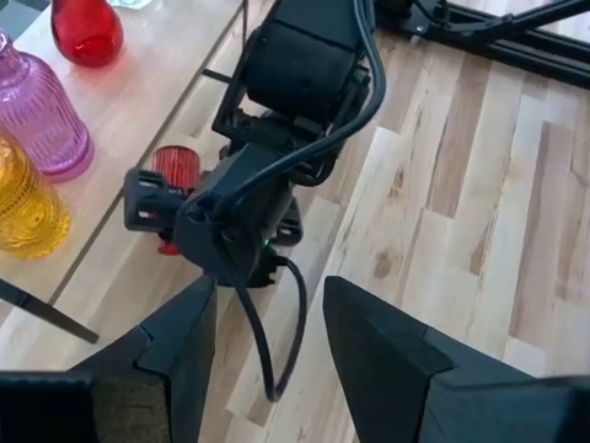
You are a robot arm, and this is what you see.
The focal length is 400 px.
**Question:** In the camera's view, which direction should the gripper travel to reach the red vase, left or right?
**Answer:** Left

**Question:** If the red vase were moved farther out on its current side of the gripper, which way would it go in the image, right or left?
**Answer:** Left

